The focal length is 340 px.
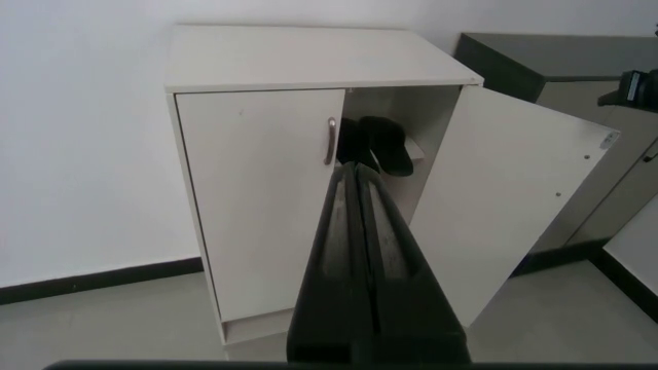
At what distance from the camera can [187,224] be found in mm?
852

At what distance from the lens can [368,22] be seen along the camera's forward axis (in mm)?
660

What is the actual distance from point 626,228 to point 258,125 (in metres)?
1.307

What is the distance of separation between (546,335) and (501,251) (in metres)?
0.557

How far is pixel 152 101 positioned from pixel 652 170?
125.9 centimetres

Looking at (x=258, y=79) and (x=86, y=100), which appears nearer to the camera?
(x=258, y=79)

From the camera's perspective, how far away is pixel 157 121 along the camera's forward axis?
0.665 meters

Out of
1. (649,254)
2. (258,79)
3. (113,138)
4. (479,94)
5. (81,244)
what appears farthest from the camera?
(649,254)

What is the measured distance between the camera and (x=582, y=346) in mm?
972

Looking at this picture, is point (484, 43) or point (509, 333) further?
point (509, 333)

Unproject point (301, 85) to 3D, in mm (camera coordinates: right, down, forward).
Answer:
(-31, -132, 430)

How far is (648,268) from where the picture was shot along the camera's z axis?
3.530ft

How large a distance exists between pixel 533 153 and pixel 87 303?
1073 millimetres

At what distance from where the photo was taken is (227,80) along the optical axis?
0.405 metres

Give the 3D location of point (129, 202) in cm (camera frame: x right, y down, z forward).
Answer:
(-45.1, 3.3, 76.7)

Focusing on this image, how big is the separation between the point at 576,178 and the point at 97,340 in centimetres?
106.7

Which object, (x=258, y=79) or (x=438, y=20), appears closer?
(x=258, y=79)

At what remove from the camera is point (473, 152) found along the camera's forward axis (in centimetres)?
57.7

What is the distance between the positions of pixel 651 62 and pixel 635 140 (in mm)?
173

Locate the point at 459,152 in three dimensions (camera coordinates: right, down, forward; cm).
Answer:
(23.4, -6.3, 59.0)

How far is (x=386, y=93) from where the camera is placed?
76.4 cm

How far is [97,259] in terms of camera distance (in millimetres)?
849

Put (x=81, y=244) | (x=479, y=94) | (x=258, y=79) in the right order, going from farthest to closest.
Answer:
(x=81, y=244)
(x=479, y=94)
(x=258, y=79)
